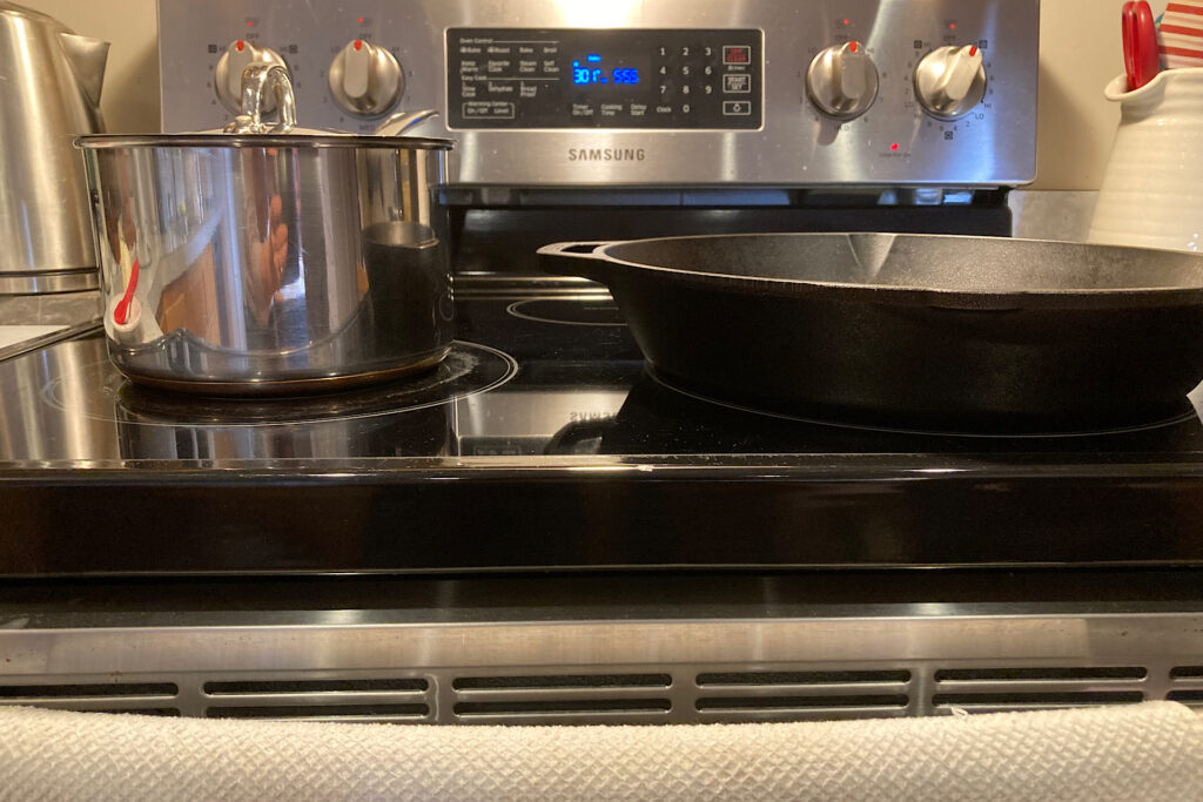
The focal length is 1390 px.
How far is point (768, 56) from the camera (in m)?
1.139
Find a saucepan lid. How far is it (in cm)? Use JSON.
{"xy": [277, 129], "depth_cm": 76.6}
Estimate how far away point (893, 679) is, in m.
0.664
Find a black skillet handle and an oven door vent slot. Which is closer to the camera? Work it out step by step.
Black skillet handle: at (575, 258), depth ≈ 79.6 cm
Oven door vent slot: at (321, 699), depth ≈ 65.4 cm
Comparison: 65.4 < 79.6
Answer: oven door vent slot
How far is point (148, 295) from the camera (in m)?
0.766
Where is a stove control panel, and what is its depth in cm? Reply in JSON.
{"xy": [605, 79], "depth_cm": 113.7}
